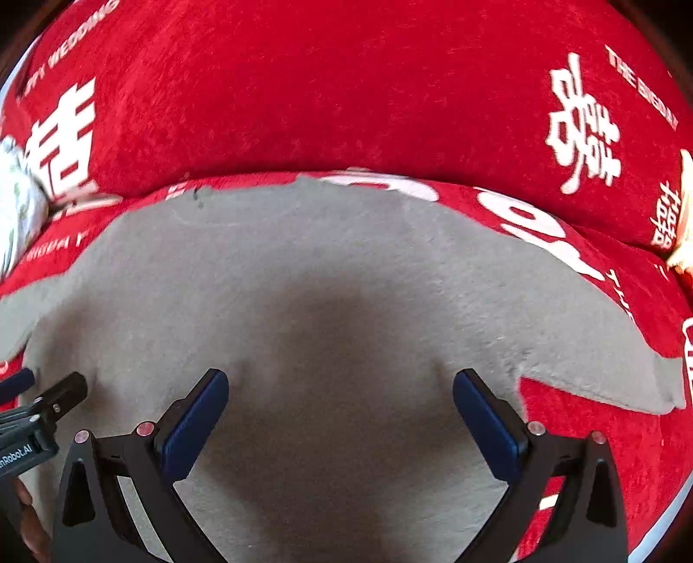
> Tell me the distance from the viewpoint to the red cover at column 346, row 87.
20.7 cm
> I want to know how far the spot at column 455, row 167 is from the camera.
27.2 cm
> Which is closer: the spot at column 535, row 349, the spot at column 201, row 125?
the spot at column 535, row 349
> distance from camera to the spot at column 191, row 97?
20.9 cm
> the camera and the spot at column 160, row 276 more than 40 cm apart? Yes or no?
no
> Is the spot at column 348, row 355 nearer to the camera than the spot at column 205, row 223, or the other way round?
the spot at column 348, row 355
> What is the Euclidean distance between the spot at column 160, row 276 and the red cover at column 346, row 87?
24.8 cm
